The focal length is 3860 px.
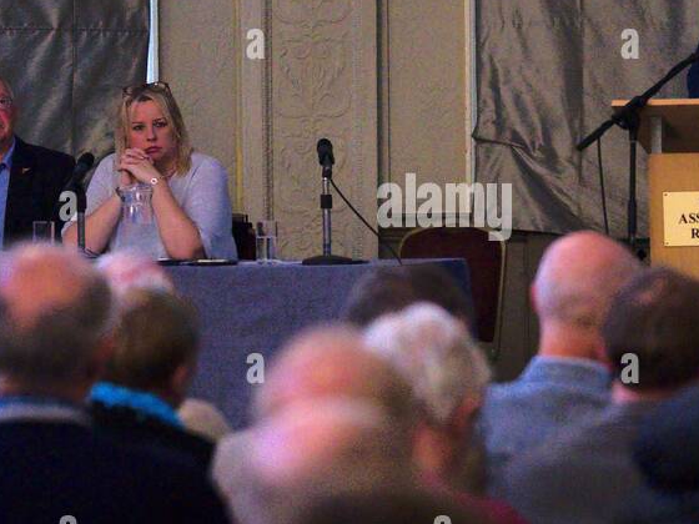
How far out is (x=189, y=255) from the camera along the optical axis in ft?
37.8

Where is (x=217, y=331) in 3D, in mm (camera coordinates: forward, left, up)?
(10629, 362, -191)

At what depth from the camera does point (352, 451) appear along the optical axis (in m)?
3.64

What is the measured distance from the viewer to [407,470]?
12.2 ft

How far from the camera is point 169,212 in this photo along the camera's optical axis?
38.0 ft

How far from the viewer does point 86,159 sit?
11.2 meters

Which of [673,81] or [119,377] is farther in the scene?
[673,81]

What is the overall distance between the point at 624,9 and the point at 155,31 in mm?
1979

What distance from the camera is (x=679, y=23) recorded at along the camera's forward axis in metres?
15.2

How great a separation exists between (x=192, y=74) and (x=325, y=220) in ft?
13.7

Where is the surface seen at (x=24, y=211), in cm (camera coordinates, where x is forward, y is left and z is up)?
(1254, 105, 16)

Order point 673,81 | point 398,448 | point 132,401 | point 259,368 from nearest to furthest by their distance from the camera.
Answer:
point 398,448 → point 132,401 → point 259,368 → point 673,81

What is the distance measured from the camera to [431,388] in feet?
17.2

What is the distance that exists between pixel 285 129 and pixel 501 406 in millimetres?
9462

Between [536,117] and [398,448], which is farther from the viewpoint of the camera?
[536,117]

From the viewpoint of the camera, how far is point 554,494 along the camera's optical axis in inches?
203

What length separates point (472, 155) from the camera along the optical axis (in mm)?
15587

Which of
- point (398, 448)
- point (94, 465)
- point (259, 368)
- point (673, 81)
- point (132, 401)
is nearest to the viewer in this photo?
point (398, 448)

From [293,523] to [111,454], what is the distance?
2.14 metres

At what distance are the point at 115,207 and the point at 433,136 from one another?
4.02 metres

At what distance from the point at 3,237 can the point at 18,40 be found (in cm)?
304

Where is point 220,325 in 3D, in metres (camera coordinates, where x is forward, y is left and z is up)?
(10.64, 0.36, -0.17)

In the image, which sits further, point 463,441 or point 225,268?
point 225,268
